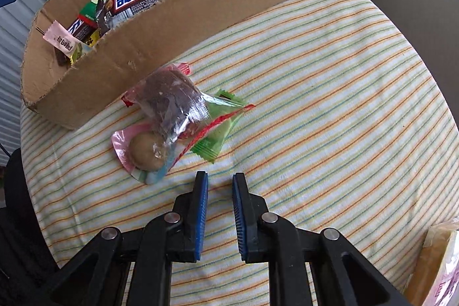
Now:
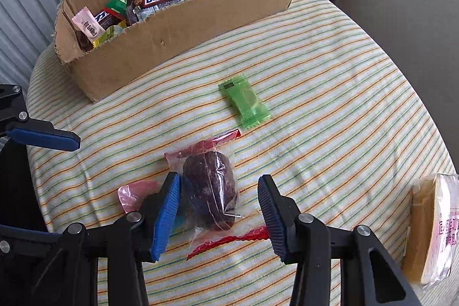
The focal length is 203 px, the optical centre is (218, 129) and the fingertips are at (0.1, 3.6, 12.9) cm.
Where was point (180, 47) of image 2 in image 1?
[153, 60]
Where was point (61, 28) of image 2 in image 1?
[32, 50]
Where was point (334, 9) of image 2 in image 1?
out of view
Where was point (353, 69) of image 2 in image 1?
[379, 82]
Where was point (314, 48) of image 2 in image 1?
[330, 52]
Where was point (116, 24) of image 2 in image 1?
[91, 34]
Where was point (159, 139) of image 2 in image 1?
[134, 180]
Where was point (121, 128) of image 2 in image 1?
[98, 163]
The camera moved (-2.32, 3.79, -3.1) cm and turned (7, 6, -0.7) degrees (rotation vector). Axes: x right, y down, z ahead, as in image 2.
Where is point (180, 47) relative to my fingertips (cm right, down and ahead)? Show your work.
In image 1: (153, 60)
Lens distortion: small
Corrected for the turn = (153, 60) rotated by (-7, -6, 0.7) degrees = (132, 84)
Parallax in x = 132 - 180 = -48 px
Pixels from centre = 132 - 218 = -86 px
Depth = (focal length * move right - pixels from centre * move ahead) / parallax = (203 * (-2.32) - (-86) * (-3.1)) / (-48) = (-470.96 - 266.6) / (-48) = -737.56 / (-48) = 15.4 cm
Right of the camera ≈ -3.1 cm
Down from the camera ≈ -6.7 cm
Offset = (right, down, depth) - fingertips = (-3.1, -6.7, 15.4) - (0.1, 3.6, 12.9) = (-3.2, -10.3, 2.5) cm
Would closing now pinch that exact spot? no
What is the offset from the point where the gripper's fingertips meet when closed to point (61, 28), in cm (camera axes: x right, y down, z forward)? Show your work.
In image 1: (32, 50)
Lens distortion: too large to triangulate
Estimated depth ≈ 13.3 cm
Right of the camera ≈ -15.2 cm
Down from the camera ≈ -9.8 cm
Offset = (right, down, depth) - fingertips = (-15.2, -9.8, 13.3) - (0.1, 3.6, 12.9) = (-15.3, -13.4, 0.4) cm
Would closing now pinch that exact spot? no
